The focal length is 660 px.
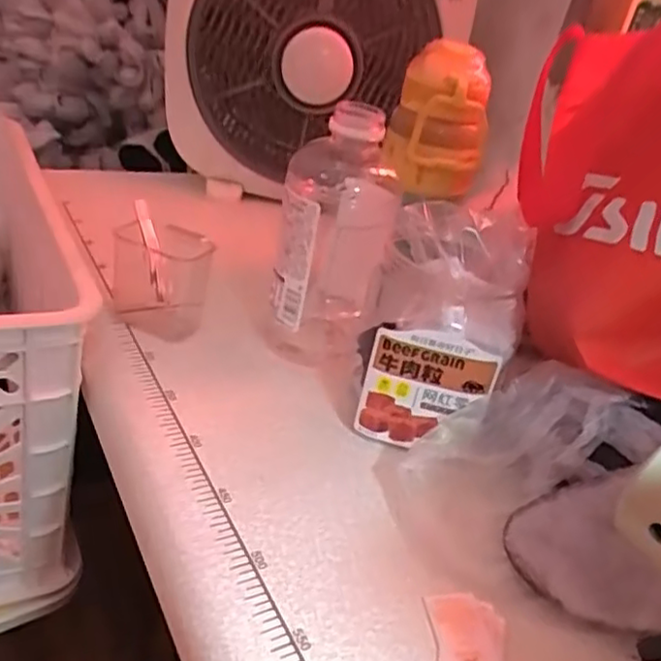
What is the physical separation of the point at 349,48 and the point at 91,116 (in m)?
0.489

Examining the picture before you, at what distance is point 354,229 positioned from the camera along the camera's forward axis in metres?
0.473

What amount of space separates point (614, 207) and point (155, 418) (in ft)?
1.039

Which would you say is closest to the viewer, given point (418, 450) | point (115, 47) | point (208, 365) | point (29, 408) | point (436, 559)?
point (436, 559)

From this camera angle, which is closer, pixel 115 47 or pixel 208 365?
pixel 208 365

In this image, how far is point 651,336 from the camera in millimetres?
375

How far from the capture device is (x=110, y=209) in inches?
31.76

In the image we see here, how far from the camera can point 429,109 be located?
526 mm

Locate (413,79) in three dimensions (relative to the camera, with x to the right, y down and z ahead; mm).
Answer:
(69, -208, 550)

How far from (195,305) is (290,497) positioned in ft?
0.694

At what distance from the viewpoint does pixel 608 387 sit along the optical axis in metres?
0.406

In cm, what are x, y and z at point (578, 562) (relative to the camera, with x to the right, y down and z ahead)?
(13.4, 12.6, 35.9)

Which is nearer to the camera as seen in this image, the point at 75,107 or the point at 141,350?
the point at 141,350

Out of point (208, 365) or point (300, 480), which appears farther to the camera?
point (208, 365)

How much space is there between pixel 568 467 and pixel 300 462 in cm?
16.5

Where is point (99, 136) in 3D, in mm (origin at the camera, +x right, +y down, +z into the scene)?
(-380, -319, 1087)

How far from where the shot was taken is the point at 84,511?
791 mm

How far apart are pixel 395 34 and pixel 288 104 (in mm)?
142

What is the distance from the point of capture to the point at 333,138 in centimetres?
47.2

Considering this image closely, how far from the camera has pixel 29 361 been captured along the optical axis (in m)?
0.444

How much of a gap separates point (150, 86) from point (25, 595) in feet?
2.559

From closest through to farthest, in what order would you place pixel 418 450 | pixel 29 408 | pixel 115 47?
pixel 418 450, pixel 29 408, pixel 115 47

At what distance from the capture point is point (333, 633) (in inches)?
12.93
